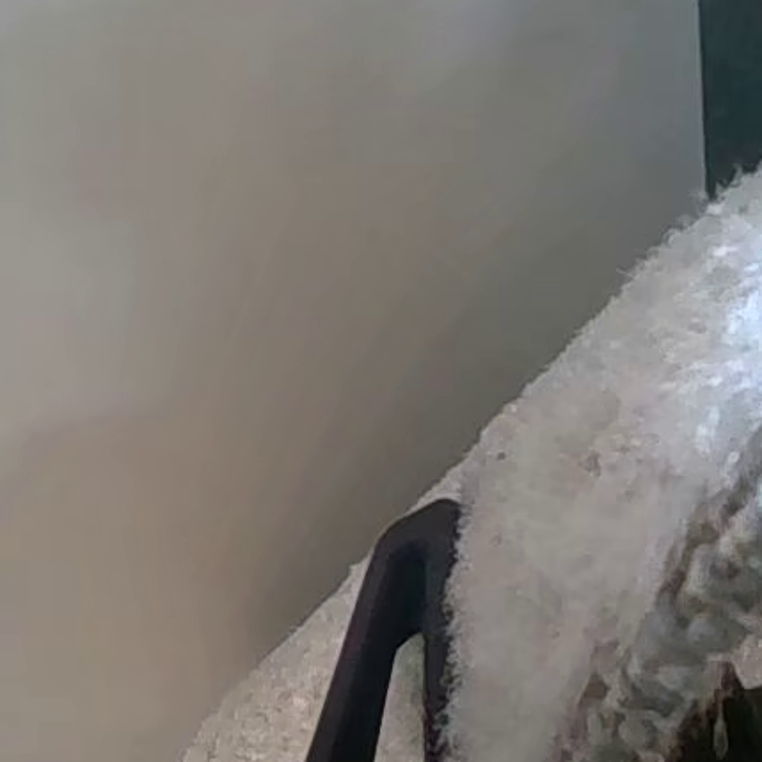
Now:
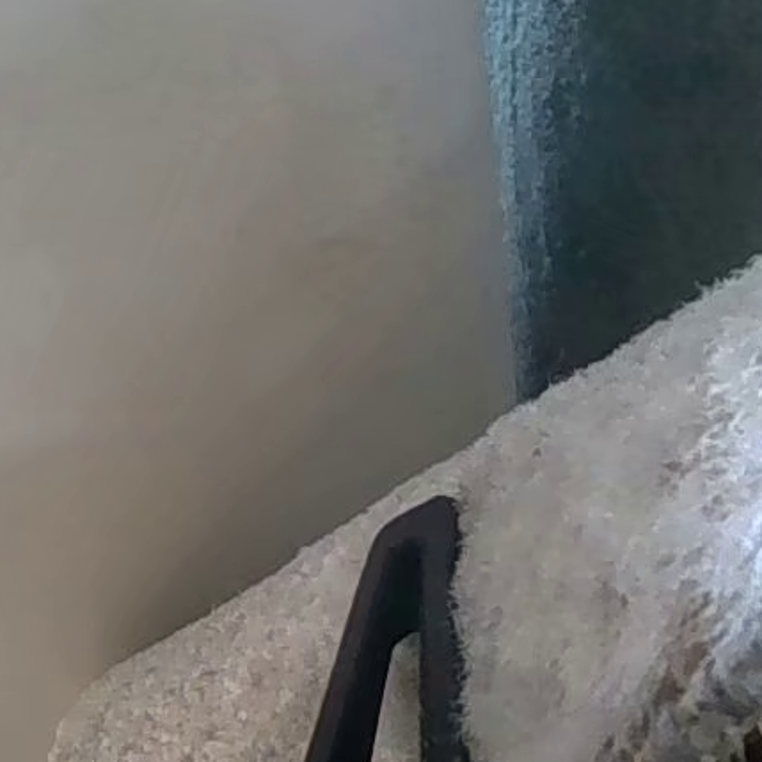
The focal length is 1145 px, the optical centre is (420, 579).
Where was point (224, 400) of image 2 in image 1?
[573, 91]
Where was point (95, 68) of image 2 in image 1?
out of view
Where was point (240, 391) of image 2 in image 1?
[589, 81]
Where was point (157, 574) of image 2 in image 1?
[491, 301]
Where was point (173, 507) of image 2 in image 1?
[512, 221]
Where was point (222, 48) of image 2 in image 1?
out of view
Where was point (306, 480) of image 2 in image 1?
[641, 194]
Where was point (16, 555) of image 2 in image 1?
[363, 272]
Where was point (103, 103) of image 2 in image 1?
out of view
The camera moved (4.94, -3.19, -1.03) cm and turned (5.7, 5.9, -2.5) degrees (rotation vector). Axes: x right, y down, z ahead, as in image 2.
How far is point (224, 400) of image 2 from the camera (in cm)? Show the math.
Same point in image 1: (573, 91)
Lens distortion: small
With the camera's turn undone = (573, 91) rotated by (-5.7, -5.9, 2.5) degrees = (469, 228)
Parallax in x = 469 - 224 = 245 px
Pixels from centre = 469 - 420 = 49 px
Depth = (focal length · move right - pixels from centre · move ahead) / parallax = (1145 · 4.94 - 49 · (-1.03)) / 245 = (5656.3 - (-50.47)) / 245 = 5706.77 / 245 = 23.3 cm
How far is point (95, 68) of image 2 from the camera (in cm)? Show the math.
Same point in image 1: out of view, so can't triangulate
Depth by eye ≈ 18.3 cm
